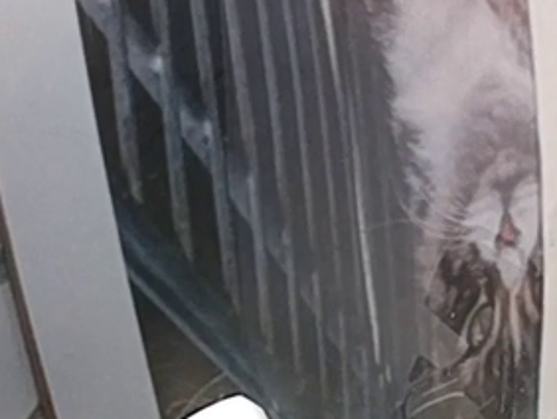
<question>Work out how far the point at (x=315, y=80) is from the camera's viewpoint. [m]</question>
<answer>0.120 m</answer>
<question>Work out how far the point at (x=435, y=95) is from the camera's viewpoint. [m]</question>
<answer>0.144 m</answer>
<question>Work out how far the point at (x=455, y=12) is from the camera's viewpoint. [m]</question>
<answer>0.149 m</answer>
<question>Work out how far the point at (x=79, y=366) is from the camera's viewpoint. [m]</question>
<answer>0.092 m</answer>
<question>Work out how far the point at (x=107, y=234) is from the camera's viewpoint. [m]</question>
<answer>0.095 m</answer>
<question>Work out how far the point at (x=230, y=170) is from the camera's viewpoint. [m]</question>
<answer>0.108 m</answer>
